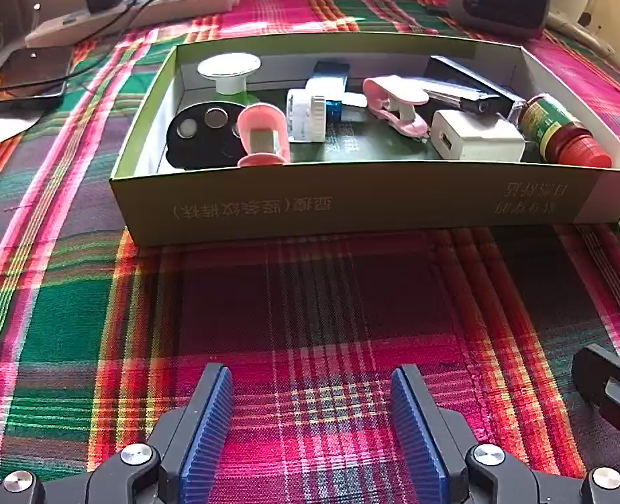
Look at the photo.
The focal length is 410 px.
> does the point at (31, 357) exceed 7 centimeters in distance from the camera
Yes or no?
yes
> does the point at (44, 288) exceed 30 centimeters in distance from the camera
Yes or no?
no
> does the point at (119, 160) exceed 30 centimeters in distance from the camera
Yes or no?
no
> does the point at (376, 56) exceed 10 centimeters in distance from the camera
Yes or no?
yes
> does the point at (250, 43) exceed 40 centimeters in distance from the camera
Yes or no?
no
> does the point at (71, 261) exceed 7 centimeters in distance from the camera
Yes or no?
yes
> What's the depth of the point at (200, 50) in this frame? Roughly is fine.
about 24 centimeters
